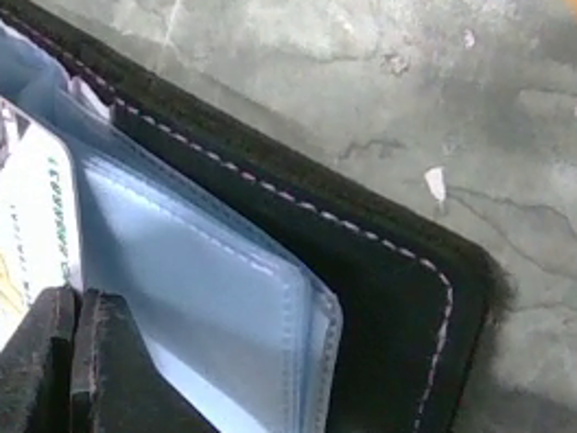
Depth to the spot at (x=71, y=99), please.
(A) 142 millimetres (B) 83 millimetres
(A)
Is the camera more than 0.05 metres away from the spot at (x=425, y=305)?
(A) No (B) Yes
(B)
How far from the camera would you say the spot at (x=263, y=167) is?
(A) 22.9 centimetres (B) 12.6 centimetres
(B)
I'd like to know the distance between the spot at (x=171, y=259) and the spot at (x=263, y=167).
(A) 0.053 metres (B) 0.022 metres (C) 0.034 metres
(B)
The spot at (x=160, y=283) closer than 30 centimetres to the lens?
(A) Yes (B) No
(A)
